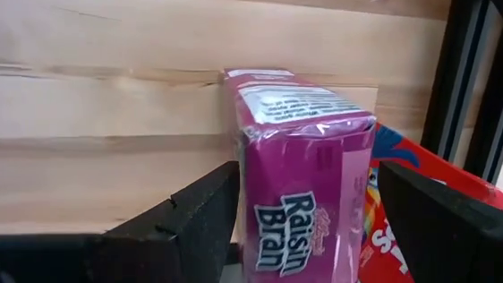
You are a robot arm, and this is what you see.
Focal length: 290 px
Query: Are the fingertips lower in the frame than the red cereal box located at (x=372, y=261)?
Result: no
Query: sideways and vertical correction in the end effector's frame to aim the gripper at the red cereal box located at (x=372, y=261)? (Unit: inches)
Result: 1.3 inches right, 2.4 inches down
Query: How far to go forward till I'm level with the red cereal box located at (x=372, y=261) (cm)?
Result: about 1.5 centimetres
